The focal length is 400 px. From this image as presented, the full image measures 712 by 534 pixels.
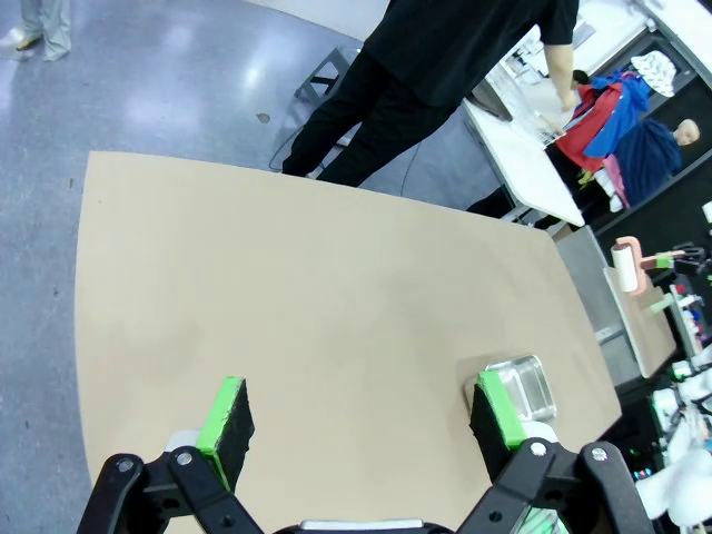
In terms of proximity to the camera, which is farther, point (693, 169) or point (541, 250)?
point (693, 169)

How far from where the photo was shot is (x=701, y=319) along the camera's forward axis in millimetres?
3259

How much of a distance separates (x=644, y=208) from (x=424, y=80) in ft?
14.071

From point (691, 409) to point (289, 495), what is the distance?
2392 millimetres

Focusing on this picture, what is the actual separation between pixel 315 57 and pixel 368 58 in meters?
1.728

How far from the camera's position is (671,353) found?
2032mm

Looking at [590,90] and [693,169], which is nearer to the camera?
[590,90]

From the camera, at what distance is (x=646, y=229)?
383.4cm

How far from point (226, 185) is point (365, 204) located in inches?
9.74

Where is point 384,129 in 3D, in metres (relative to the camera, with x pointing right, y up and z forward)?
(0.087, 0.423, 1.137)

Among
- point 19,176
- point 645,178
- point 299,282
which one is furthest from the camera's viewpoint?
point 645,178

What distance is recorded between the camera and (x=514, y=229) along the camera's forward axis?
993 mm

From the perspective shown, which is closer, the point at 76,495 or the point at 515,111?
the point at 76,495

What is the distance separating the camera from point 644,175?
2.301 m

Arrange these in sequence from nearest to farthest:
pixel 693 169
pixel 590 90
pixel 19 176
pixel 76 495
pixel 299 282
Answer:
pixel 299 282 → pixel 76 495 → pixel 19 176 → pixel 590 90 → pixel 693 169

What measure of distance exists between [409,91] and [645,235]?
431.2 centimetres

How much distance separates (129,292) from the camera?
384 millimetres

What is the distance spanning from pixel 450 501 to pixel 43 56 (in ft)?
7.257

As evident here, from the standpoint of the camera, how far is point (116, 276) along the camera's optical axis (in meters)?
0.382

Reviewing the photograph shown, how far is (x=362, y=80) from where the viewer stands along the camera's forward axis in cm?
115.1

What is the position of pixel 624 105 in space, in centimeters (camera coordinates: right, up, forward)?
(131.3, 81.7, 153.2)

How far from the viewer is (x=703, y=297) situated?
10.773 feet

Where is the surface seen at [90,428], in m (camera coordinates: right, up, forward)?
(-0.244, -0.144, 0.297)
